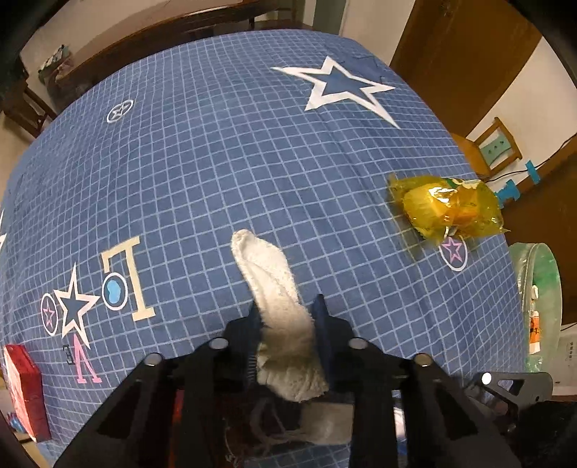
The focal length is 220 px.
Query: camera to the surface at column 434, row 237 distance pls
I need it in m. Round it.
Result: Its depth is about 0.13m.
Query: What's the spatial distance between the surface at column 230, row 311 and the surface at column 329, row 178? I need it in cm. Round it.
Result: Straight line: 11cm.
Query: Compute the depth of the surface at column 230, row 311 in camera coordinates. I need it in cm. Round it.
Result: It's roughly 13cm from the lens.
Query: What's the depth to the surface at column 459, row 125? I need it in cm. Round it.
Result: The depth is 101cm.
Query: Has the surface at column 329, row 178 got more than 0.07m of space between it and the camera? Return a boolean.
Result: True
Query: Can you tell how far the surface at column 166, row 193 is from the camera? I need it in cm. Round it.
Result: I'd say 14cm.
